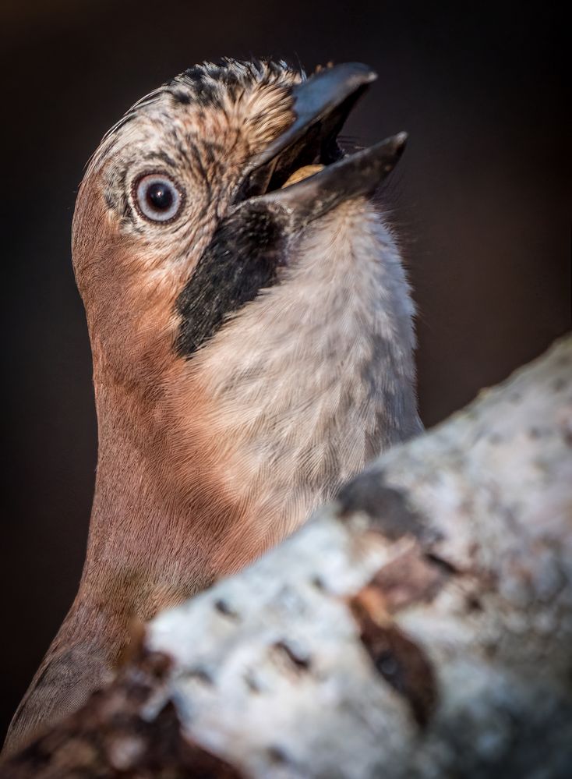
Query: Distance of the spot at (242, 493) from the lens in meters? No need to be exact.
Result: 0.23 m.
Query: Is the spot at (195, 84) or the spot at (421, 552) the nearer one?
Result: The spot at (421, 552).
Query: Guess how far the bird is from the lens. (in meters) No need to be exact.
Result: 0.23 m.
Query: What depth does the camera see the spot at (157, 424) at in meters? No need to be exact.
Result: 0.24 m.
